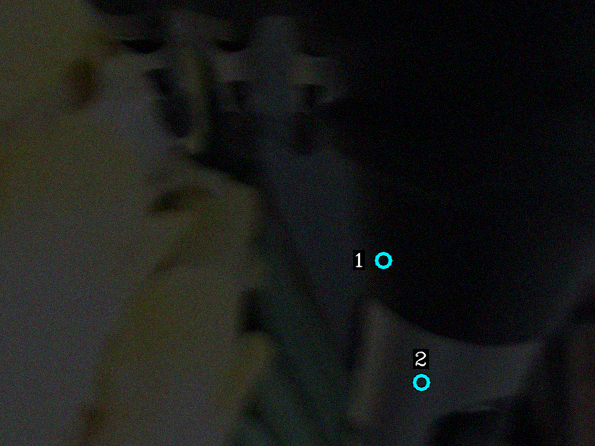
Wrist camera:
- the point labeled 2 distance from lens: 7.1 cm
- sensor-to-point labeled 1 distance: 6.6 cm
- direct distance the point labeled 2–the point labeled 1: 2.4 cm
